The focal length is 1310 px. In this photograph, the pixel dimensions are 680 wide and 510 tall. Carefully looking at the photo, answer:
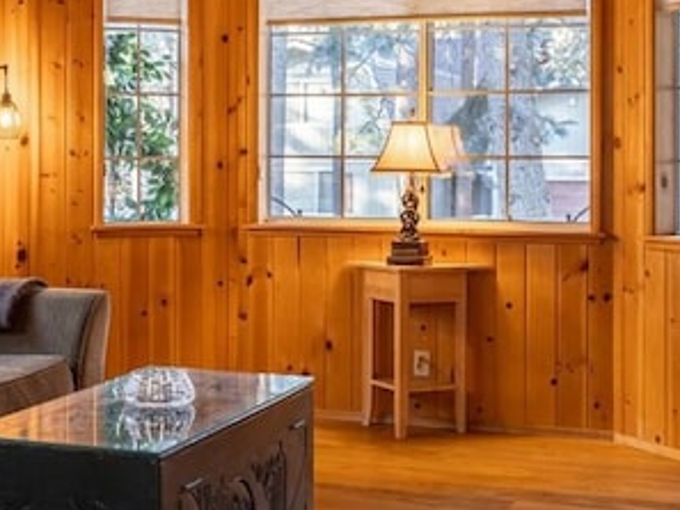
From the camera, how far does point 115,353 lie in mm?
5748

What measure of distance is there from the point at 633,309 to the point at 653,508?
1149mm

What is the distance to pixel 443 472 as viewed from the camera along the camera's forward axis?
16.2 feet

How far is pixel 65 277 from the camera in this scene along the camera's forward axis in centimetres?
566

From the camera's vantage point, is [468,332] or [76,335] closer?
[76,335]

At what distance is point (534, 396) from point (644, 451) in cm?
52

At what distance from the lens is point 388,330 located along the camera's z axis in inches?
229

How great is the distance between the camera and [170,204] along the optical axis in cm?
584

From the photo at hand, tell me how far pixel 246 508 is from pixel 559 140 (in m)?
3.01

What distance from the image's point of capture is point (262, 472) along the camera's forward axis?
3.20 meters

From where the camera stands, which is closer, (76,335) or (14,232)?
(76,335)

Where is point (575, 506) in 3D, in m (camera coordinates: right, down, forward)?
(0.78, 0.83, 4.52)

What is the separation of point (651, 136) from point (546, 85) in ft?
1.74

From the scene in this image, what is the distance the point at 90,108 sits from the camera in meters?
5.63

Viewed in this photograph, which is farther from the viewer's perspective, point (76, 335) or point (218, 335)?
point (218, 335)

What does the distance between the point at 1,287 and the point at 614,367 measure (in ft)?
8.51

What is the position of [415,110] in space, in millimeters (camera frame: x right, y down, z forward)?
(331, -636, 5776)

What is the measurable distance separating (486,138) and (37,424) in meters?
3.21

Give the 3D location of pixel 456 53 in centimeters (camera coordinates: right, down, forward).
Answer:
(51, -88, 574)

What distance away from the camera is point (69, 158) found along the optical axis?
222 inches

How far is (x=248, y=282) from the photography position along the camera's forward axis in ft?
19.2
